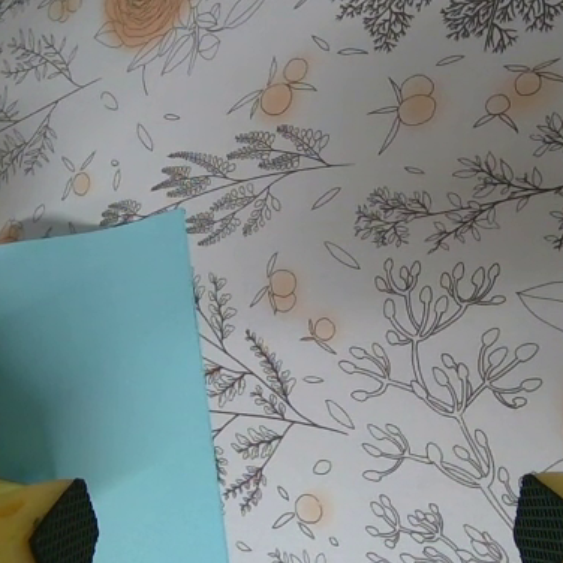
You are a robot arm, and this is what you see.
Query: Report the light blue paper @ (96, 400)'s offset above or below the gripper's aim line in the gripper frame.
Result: down 6.2 centimetres
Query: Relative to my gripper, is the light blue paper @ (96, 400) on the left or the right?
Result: left
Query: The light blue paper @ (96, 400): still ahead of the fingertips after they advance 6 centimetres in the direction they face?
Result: yep
